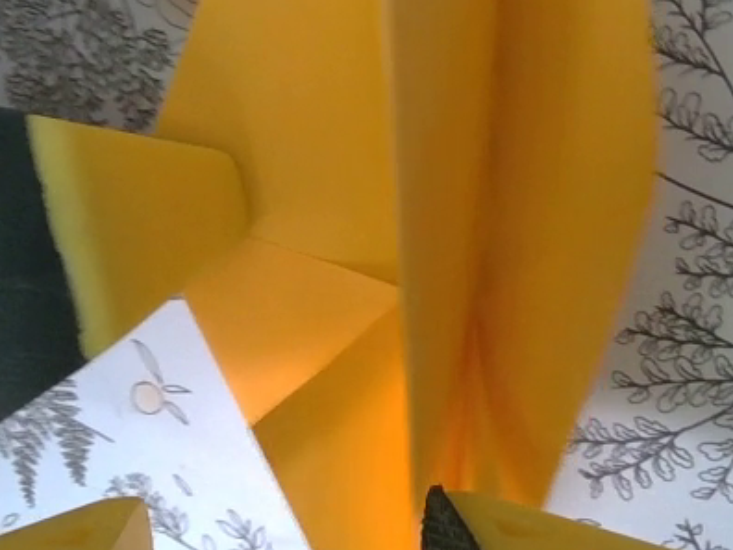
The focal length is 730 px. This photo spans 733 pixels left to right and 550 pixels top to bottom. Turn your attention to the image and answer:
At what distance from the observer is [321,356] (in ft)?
0.427

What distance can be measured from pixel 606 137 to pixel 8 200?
0.090 metres

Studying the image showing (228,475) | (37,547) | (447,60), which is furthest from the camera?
(228,475)

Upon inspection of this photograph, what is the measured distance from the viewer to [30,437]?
0.178 m

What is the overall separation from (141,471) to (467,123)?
111 millimetres

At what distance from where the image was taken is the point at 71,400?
17.2 cm

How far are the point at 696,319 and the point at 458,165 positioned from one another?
47 millimetres

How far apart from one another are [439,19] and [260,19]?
3.1cm

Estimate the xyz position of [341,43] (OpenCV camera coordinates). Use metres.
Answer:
(-0.004, -0.039, 0.120)

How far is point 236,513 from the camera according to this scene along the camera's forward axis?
0.526ft

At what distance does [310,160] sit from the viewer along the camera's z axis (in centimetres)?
12.4

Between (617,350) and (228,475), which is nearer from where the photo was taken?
(617,350)

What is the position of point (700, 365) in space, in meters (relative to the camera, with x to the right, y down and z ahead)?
(0.055, 0.015, 0.126)

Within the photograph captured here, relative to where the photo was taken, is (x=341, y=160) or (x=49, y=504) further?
(x=49, y=504)

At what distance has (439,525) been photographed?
0.290 feet

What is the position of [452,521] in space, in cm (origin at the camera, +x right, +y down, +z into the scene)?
(0.9, 2.8, 8.4)

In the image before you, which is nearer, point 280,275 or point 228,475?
point 280,275

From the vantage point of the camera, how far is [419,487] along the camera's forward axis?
0.119 meters

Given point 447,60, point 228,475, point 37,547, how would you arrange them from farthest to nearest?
1. point 228,475
2. point 447,60
3. point 37,547

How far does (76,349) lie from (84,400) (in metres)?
0.080

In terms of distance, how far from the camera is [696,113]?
121mm

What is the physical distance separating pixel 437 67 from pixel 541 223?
3.1cm

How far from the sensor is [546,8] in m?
0.116
